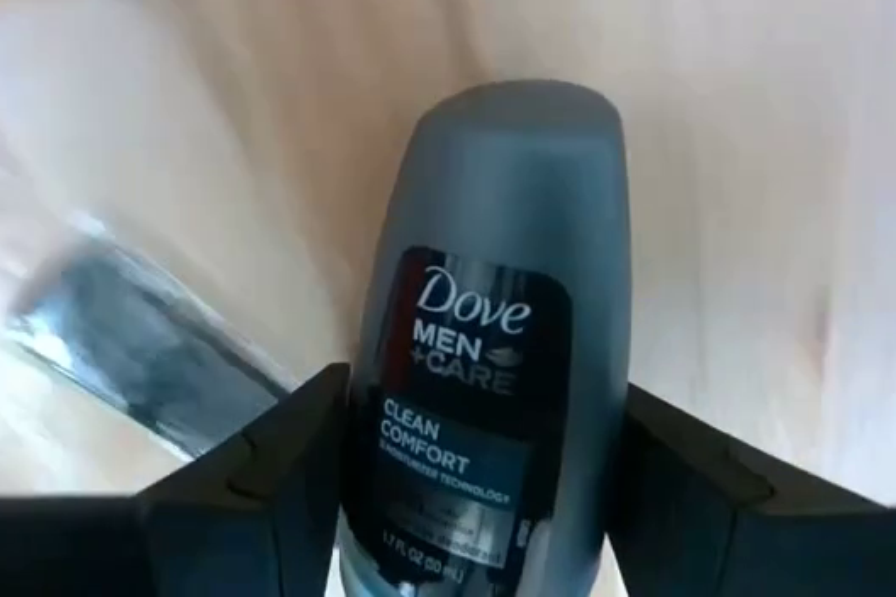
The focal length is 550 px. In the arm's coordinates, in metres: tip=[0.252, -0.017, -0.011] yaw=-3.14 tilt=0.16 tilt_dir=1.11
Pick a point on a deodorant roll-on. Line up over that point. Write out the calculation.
Deodorant roll-on: at (487, 384)
Going straight down, the gripper lands at: (467, 387)
Offset right in the image ≈ 0.001 m
Offset up in the image ≈ 0.023 m
Image right, in the arm's axes = (cos(yaw), sin(yaw)) = (cos(-3.14), sin(-3.14)) = (-1.000, -0.002)
Image up, in the arm's axes = (-sin(yaw), cos(yaw)) = (0.002, -1.000)
Move = offset right · image right + offset up · image up = 0.001 · (-1.000, -0.002) + 0.023 · (0.002, -1.000) = (-0.001, -0.023) m
Goal = tip + move = (0.252, -0.017) + (-0.001, -0.023) = (0.251, -0.040) m
Length of the move = √((-0.001)² + (-0.023)²) = 0.023 m
Already lined up (within 0.02 m)? 0.023 ≥ 0.02, so no
